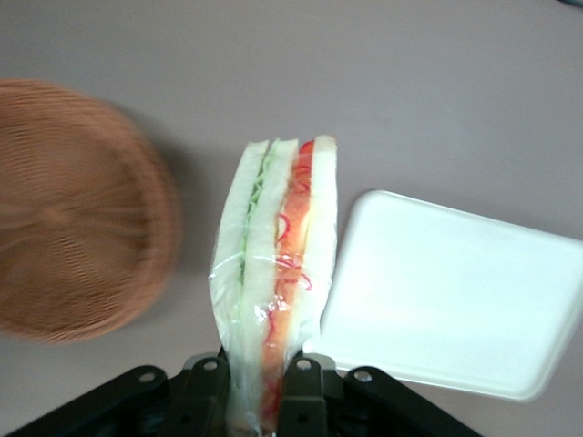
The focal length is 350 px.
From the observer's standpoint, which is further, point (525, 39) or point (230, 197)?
point (525, 39)

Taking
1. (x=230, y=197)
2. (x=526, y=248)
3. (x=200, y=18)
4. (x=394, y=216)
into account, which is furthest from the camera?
(x=526, y=248)

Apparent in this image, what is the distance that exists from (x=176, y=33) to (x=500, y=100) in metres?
0.403

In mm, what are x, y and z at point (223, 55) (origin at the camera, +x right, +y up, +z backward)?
(-81, 193, -405)

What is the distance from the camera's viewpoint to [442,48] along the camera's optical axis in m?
0.425

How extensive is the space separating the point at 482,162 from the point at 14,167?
0.570 meters

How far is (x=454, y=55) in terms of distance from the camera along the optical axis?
0.428 metres

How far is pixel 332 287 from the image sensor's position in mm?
489

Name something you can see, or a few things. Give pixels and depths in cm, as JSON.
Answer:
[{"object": "reddish-brown basket", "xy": [73, 209], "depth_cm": 41.5}, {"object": "sandwich", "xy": [273, 273], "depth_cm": 12.7}, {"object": "cream tray", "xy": [455, 291], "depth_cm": 50.8}]

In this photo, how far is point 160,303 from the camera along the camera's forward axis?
47.1cm

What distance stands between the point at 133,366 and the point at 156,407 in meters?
0.452

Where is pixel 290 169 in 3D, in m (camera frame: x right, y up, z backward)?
(-0.002, 0.024, -0.156)

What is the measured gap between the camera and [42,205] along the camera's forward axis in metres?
0.410

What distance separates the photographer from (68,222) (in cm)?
41.8

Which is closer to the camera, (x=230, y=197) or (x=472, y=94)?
(x=230, y=197)

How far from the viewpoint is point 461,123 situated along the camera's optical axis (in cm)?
44.9

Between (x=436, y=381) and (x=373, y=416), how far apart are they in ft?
1.714

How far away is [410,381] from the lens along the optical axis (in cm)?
54.0
